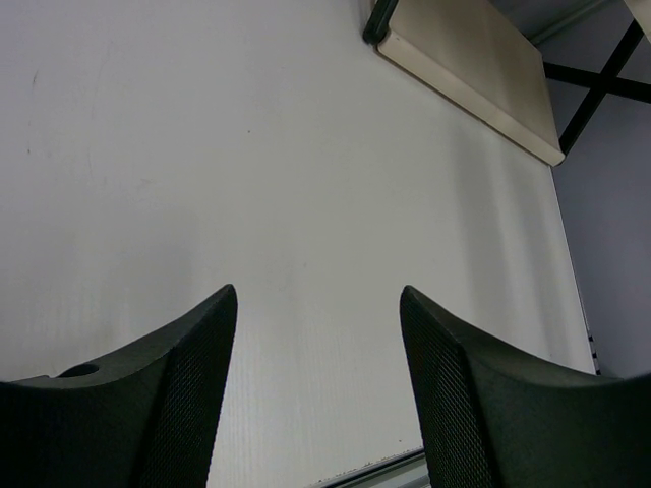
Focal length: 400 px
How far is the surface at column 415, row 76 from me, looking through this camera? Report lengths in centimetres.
51.5
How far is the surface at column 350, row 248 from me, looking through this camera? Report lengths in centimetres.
37.0
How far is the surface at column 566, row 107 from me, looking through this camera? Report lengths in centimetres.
76.0
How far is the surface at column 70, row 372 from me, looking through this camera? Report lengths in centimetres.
7.4
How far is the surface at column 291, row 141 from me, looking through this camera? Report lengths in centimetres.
35.5
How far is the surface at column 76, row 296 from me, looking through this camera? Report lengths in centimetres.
22.7
